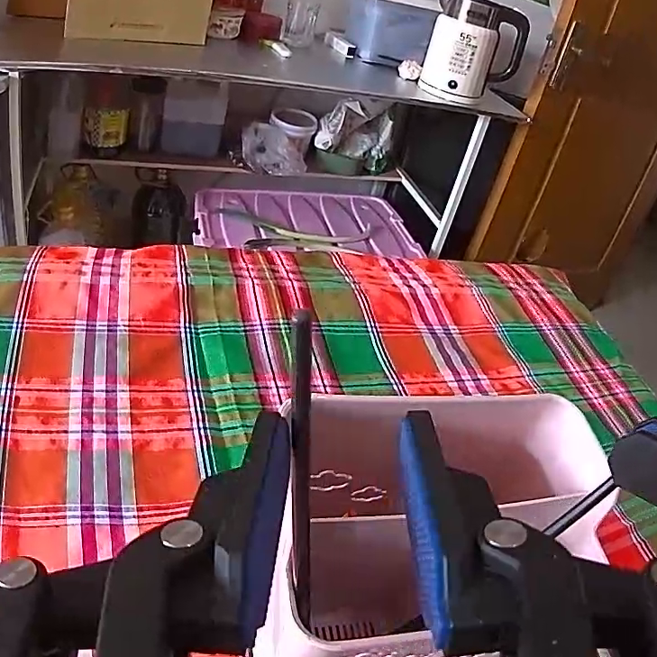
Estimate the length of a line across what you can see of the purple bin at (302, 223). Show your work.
Actual size ≈ 53.7 cm
Edges: (196, 216), (404, 227)
Size in pixels = √((404 − 196)² + (227 − 216)²) = 208 px
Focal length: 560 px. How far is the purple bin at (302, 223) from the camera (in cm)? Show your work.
Distance from the camera = focal length × actual size / size in pixels = 560 × 53.7 / 208 = 144.6 cm
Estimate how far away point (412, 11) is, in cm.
121.4
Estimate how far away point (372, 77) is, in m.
1.181
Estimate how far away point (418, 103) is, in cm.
110.5
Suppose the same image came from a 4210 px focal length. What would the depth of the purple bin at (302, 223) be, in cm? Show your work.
Distance from the camera = focal length × actual size / size in pixels = 4210 × 53.7 / 208 = 1086.9 cm
